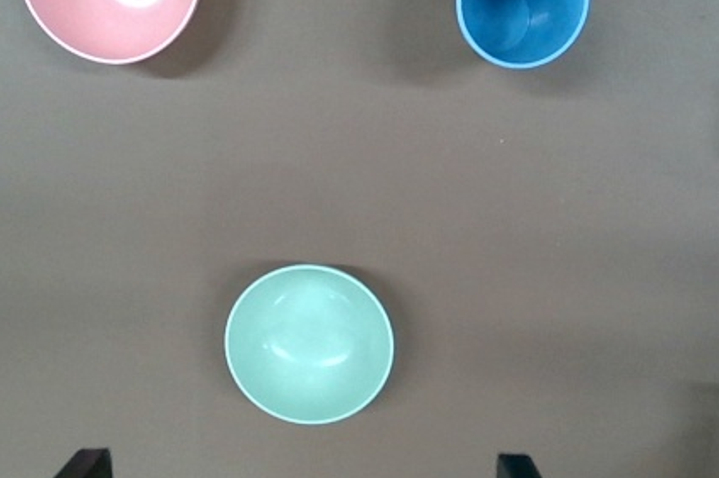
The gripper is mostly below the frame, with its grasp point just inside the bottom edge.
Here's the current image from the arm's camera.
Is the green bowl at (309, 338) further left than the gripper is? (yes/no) Yes.
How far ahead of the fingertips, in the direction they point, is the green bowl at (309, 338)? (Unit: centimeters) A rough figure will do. 41 cm.
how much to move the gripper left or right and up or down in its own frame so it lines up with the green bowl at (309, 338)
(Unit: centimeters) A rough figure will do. Left 2 cm and down 8 cm.
